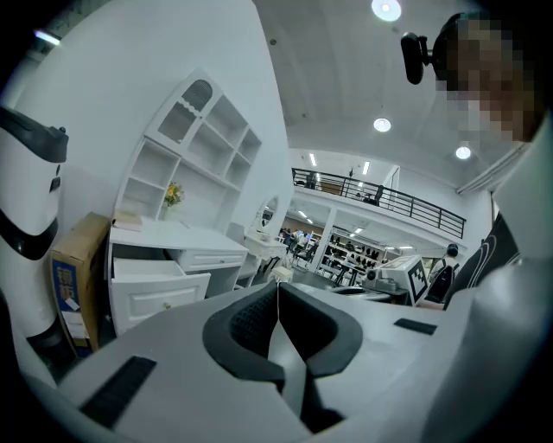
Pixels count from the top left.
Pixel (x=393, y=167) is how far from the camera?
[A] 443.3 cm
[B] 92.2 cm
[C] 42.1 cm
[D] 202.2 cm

A

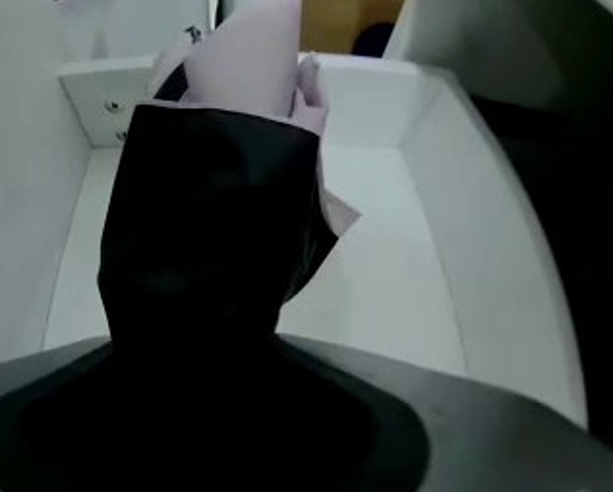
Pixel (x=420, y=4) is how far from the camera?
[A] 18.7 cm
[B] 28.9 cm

A

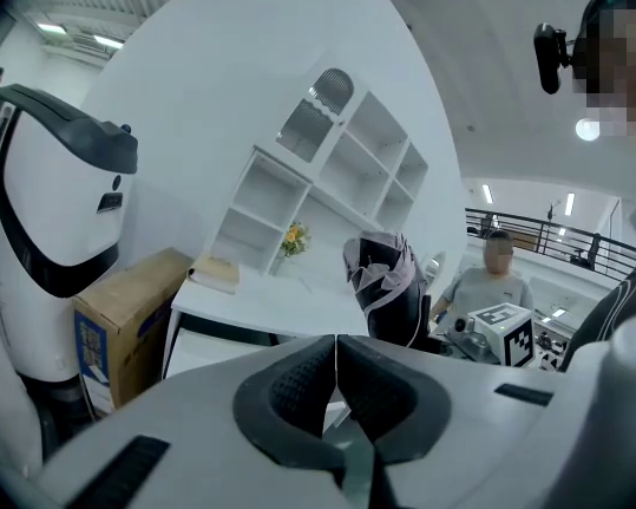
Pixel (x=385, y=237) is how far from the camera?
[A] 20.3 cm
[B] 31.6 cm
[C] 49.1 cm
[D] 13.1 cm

A

